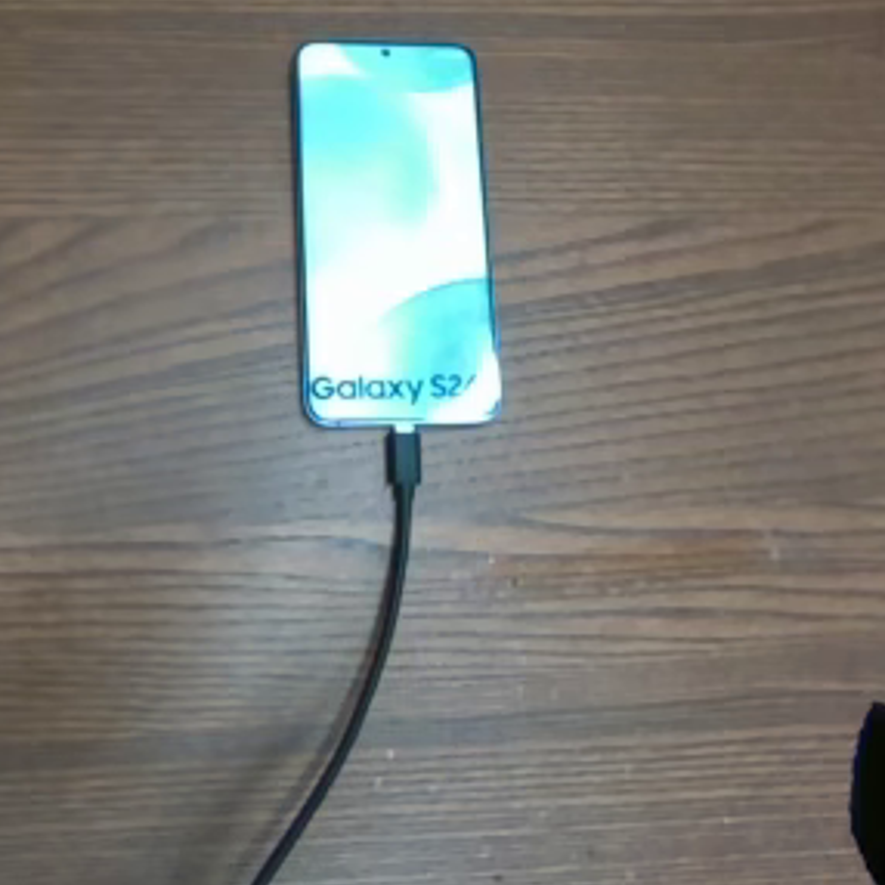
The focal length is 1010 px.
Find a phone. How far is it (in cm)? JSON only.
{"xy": [400, 335], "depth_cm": 38.7}
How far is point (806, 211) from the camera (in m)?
0.429
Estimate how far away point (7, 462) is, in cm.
36.7
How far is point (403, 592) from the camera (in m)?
0.376
